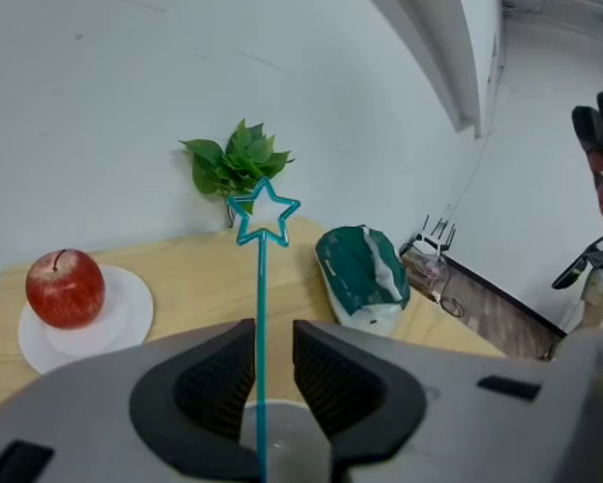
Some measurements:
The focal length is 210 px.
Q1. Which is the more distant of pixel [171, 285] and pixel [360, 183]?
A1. Pixel [360, 183].

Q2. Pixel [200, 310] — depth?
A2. 9.4 inches.

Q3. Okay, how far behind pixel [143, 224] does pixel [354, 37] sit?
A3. 2.9 inches.

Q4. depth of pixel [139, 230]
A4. 11.3 inches.

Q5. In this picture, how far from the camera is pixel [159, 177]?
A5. 10.6 inches.

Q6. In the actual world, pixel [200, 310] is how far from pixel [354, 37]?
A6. 24.5 inches.

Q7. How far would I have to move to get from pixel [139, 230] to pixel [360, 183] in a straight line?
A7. 25.0 inches.

